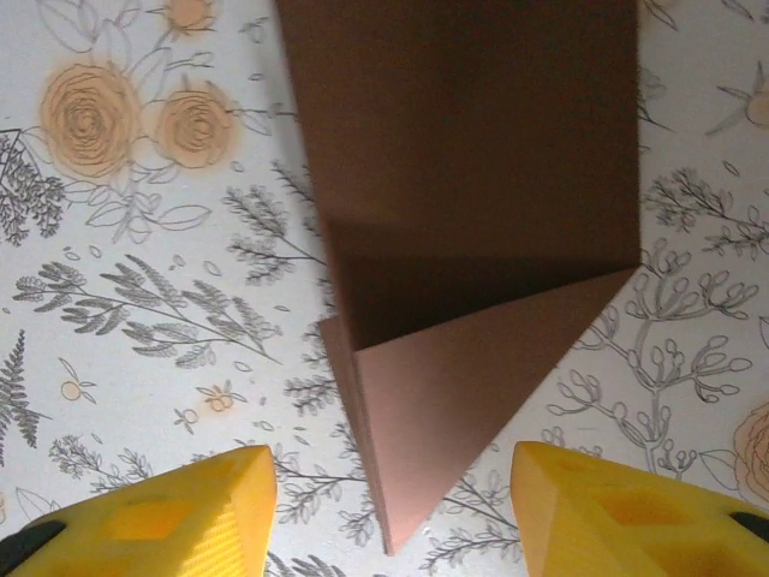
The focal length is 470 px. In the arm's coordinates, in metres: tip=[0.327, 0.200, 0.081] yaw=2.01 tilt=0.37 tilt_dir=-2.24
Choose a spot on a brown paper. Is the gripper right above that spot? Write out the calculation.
Brown paper: at (469, 125)
Spot straight below the gripper: (417, 396)
Error right in the image: about 0.014 m
Error up in the image: about 0.075 m
Image right, in the arm's axes = (cos(yaw), sin(yaw)) = (cos(2.01), sin(2.01)) = (-0.425, 0.905)
Image up, in the arm's axes = (-sin(yaw), cos(yaw)) = (-0.905, -0.425)
Move = error right * image right + error up * image up = 0.014 * (-0.425, 0.905) + 0.075 * (-0.905, -0.425) = (-0.074, -0.019) m
Target = tip + move = (0.327, 0.200) + (-0.074, -0.019) = (0.253, 0.181) m
Length of the move = sqrt((-0.074)^2 + (-0.019)^2) = 0.076 m
Lined up (within 0.02 m)? 0.076 >= 0.02, so no
